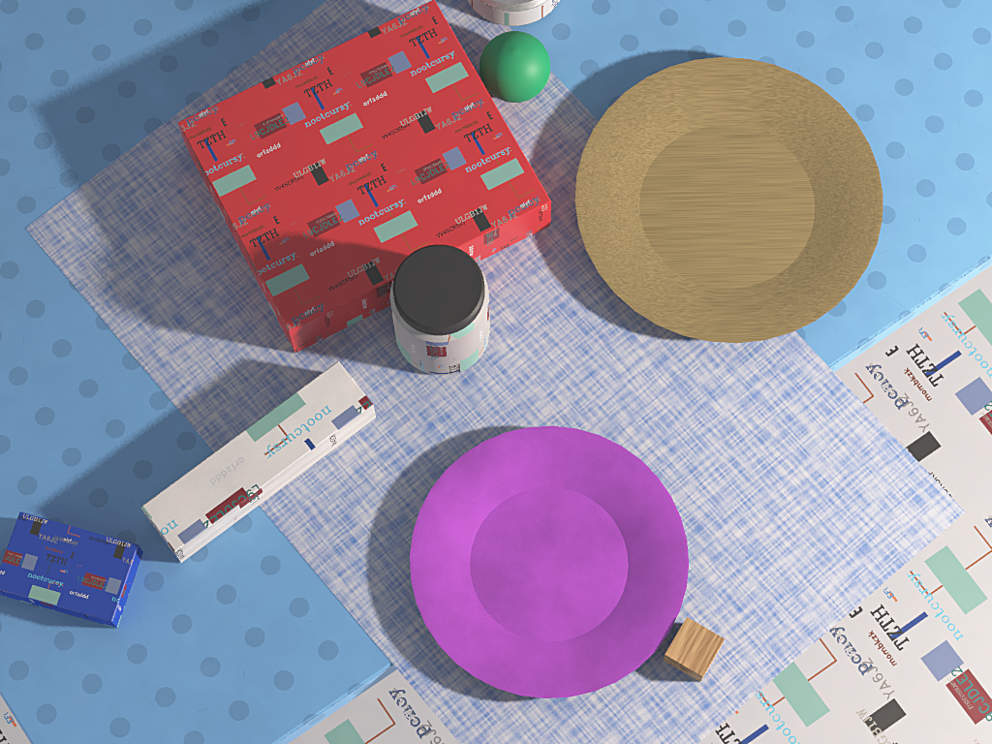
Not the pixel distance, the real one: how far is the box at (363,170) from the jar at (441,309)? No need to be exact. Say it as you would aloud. sixteen centimetres
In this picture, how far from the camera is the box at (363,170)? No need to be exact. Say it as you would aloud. one hundred eighty-two centimetres
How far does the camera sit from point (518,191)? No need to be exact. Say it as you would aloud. one hundred eighty-one centimetres
